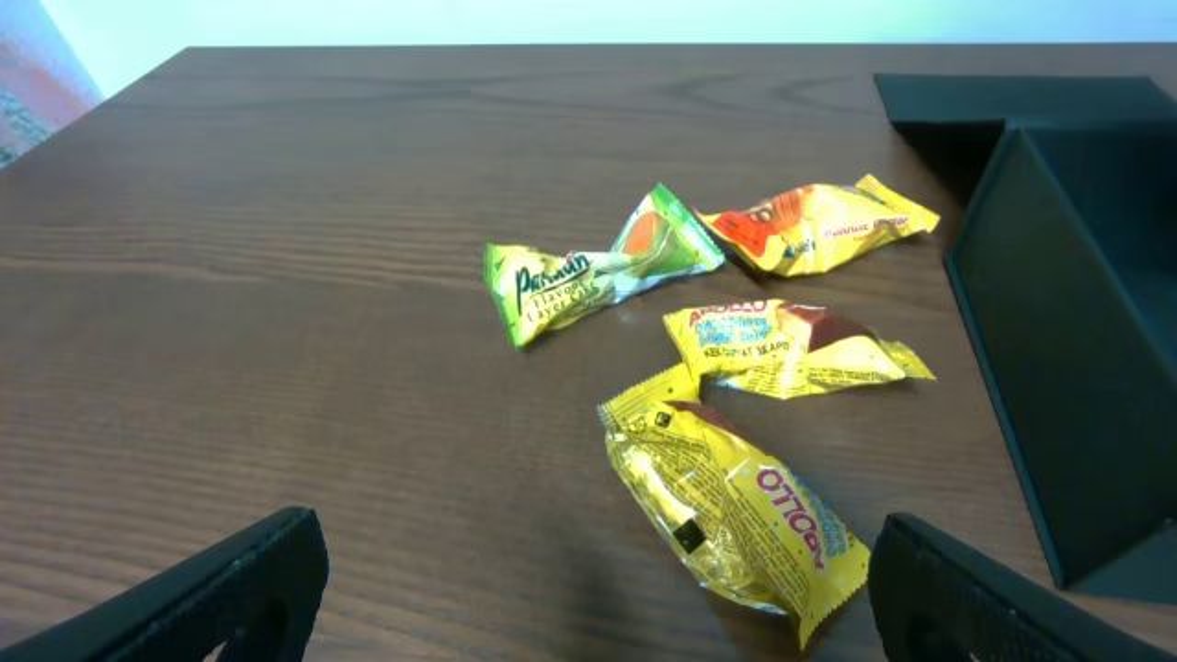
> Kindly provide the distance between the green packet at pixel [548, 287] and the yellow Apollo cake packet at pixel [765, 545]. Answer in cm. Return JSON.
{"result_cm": 15}
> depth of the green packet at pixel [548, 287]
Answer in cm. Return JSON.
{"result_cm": 29}
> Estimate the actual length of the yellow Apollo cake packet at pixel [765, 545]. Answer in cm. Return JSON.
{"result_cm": 10}
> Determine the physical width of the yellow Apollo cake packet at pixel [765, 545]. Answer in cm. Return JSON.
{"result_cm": 5}
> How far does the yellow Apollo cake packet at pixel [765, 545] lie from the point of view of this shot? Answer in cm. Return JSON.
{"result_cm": 20}
